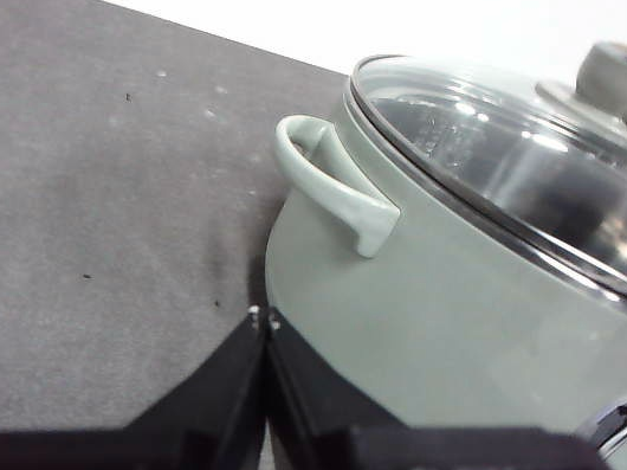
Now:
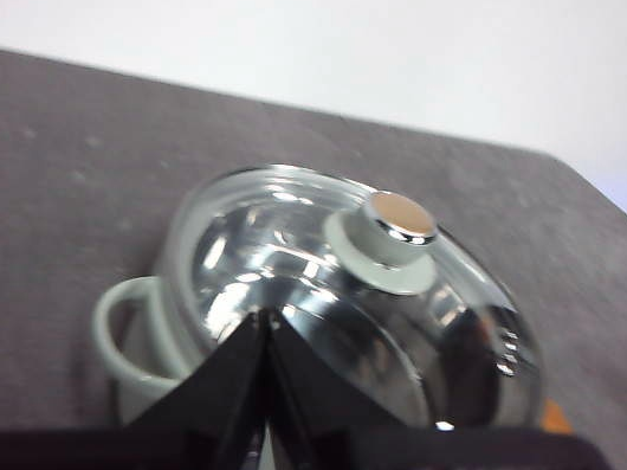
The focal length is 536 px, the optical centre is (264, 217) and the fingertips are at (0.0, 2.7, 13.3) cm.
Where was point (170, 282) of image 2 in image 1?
[357, 124]
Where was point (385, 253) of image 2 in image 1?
out of view
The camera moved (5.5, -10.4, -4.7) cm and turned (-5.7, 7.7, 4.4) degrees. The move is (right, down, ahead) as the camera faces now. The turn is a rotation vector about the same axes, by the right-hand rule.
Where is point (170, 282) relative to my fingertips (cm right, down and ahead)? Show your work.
In image 1: (357, 124)
Lens distortion: small
With the camera's turn undone = (357, 124) rotated by (5.7, -7.7, -4.4) degrees = (276, 65)
Parallax in y = 65 - 282 = -217 px
Pixels from centre = 65 - 217 = -152 px
Depth = (focal length * move down - pixels from centre * move ahead) / parallax = (536 * (-10.4) - (-152) * (-4.7)) / (-217) = (-5574.4 - 714.4) / (-217) = -6288.8 / (-217) = 29.0 cm
Right of the camera = (x - centre x) * depth / focal length = (170 - 264) * 29.0 / 536 = -5.1 cm
Down from the camera = (y - centre y) * depth / focal length = (282 - 217) * 29.0 / 536 = 3.5 cm
Offset = (right, down, depth) - fingertips = (-5.1, 3.5, 29.0) - (0.0, 2.7, 13.3) = (-5.1, 0.8, 15.7) cm
Between the fingers? no
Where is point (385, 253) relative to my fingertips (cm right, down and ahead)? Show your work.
In image 1: out of view, so can't triangulate
Estimated depth ≈ 29.1 cm
Right of the camera = (x - centre x) * depth / focal length = (385 - 264) * 29.1 / 536 = 6.6 cm
Down from the camera = (y - centre y) * depth / focal length = (253 - 217) * 29.1 / 536 = 2.0 cm
Offset = (right, down, depth) - fingertips = (6.6, 2.0, 29.1) - (0.0, 2.7, 13.3) = (6.6, -0.7, 15.8) cm
Between the fingers? no
